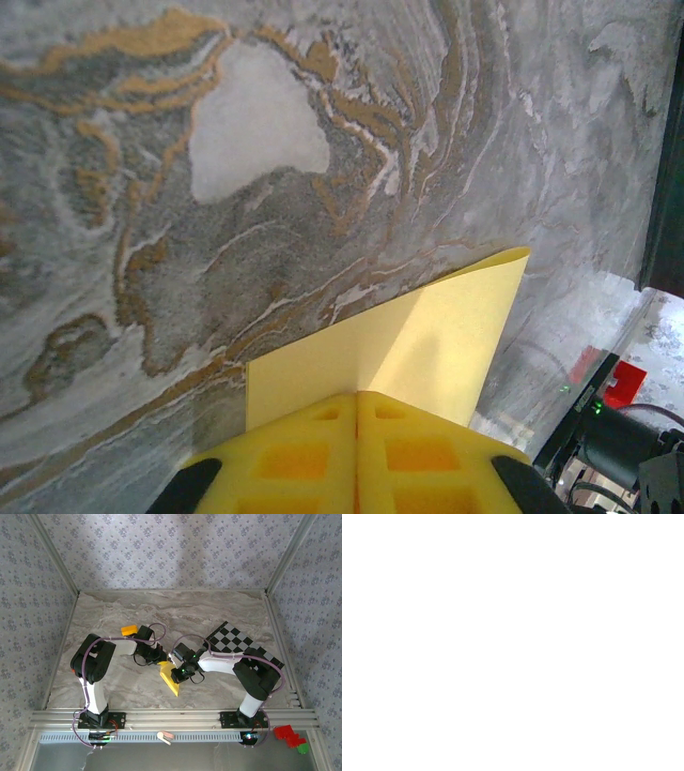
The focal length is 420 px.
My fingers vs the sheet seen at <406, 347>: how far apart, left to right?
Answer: 1.3 cm to the right
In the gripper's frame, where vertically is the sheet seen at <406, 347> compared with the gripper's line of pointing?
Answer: 0.8 cm up
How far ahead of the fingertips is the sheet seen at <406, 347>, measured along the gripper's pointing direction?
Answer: ~1.4 cm
